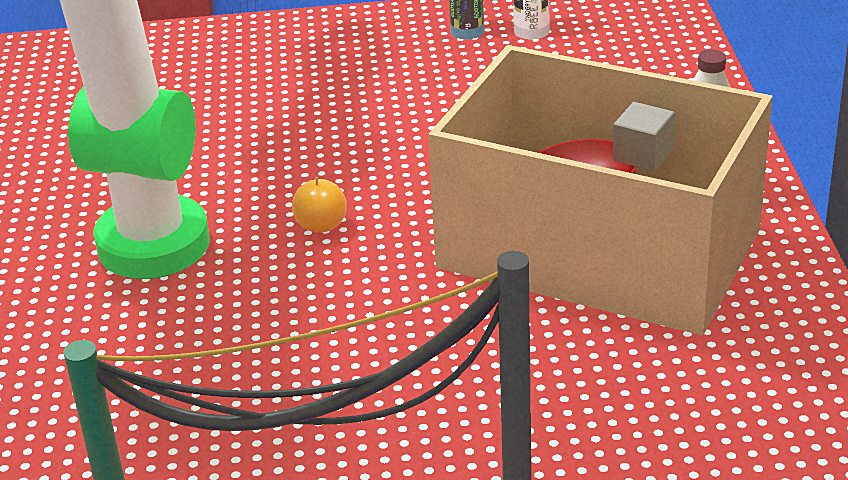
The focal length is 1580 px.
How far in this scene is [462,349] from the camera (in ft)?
5.225

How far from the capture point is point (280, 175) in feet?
6.130

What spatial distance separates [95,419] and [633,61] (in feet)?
3.318

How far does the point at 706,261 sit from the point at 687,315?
74mm

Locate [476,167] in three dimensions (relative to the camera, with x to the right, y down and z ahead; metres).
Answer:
(0.053, -0.074, 1.603)

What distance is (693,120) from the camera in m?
1.685

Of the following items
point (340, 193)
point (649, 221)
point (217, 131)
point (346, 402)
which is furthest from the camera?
point (217, 131)

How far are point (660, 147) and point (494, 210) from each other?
18.6 centimetres

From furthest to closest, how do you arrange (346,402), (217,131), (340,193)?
(217,131), (340,193), (346,402)

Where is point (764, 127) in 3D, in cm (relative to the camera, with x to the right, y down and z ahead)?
(35.2, -11.6, 163.4)

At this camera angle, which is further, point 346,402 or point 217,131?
point 217,131

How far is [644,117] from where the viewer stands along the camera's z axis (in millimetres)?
1644

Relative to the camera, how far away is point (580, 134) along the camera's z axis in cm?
176.2

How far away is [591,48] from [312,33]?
38.0cm

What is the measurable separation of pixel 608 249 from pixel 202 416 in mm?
489

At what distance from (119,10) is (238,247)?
0.330 metres

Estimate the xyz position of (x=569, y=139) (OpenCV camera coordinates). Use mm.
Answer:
(163, -113, 1773)

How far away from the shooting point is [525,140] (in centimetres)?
180.1

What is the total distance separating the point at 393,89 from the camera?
2019 mm

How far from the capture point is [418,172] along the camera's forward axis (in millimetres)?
1859

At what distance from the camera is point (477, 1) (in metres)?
2.089

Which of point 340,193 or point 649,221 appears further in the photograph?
point 340,193

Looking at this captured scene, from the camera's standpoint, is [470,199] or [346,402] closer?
[346,402]
